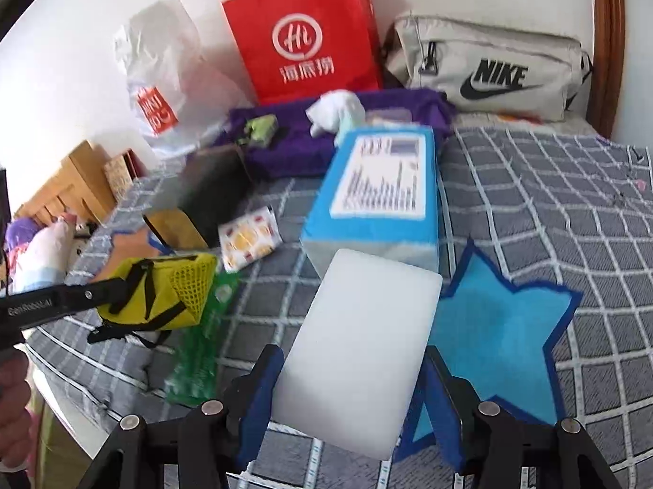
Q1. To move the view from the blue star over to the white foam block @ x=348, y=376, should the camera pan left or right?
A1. left

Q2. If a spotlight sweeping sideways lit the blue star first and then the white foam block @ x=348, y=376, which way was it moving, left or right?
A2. left

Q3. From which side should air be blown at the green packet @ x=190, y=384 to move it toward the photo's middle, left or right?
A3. left

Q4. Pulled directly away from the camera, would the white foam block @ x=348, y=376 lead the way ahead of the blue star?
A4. no

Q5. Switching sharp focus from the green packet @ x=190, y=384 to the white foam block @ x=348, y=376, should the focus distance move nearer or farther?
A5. nearer

